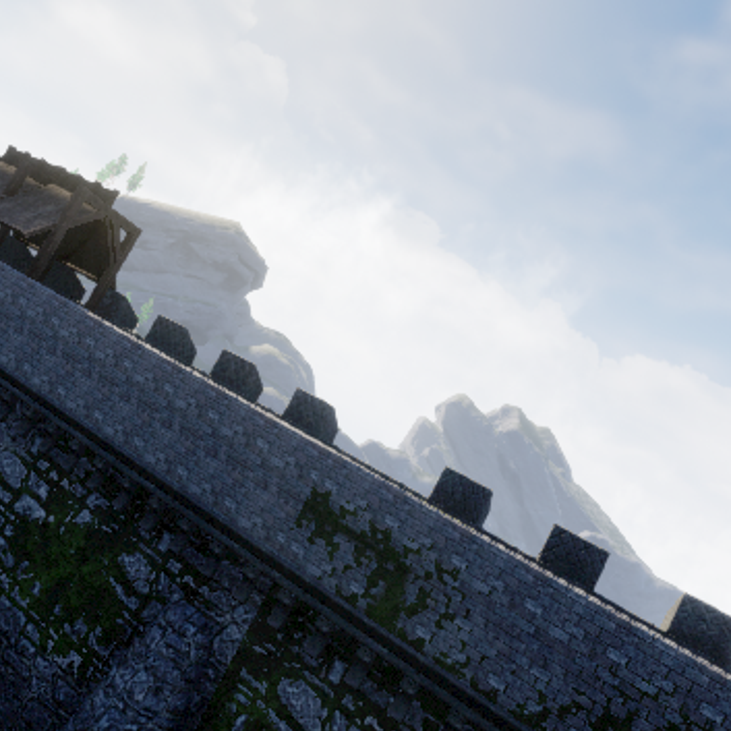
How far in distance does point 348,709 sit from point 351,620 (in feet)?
5.68

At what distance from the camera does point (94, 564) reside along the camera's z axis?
15887 millimetres

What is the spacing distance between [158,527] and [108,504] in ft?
5.29

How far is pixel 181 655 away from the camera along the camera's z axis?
556 inches

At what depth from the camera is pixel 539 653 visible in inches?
483

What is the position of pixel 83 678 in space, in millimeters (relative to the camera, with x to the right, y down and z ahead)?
(-6603, 7268, 15161)

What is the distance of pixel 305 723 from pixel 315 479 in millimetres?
4823

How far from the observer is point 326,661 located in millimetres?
13742

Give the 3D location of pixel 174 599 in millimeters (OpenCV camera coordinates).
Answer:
(-4418, 5349, 15042)

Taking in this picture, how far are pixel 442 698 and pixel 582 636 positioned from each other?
2.80 metres

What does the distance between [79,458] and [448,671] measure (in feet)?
34.2

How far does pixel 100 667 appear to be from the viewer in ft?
49.6

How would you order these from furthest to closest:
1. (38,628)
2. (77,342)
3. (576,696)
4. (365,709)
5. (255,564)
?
(77,342) > (38,628) > (255,564) > (365,709) > (576,696)

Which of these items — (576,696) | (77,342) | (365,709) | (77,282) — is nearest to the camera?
(576,696)

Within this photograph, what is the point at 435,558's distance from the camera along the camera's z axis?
13.2 metres

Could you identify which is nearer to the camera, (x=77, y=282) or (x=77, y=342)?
(x=77, y=342)

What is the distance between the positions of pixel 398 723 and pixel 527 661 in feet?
9.38

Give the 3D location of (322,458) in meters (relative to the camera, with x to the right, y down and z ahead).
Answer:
(-1.00, 2.01, 14.42)

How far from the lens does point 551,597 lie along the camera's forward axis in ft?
40.9

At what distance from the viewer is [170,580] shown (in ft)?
49.9

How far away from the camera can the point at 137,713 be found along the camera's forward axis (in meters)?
13.6

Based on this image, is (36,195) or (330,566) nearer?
(330,566)

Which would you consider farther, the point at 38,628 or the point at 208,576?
the point at 38,628
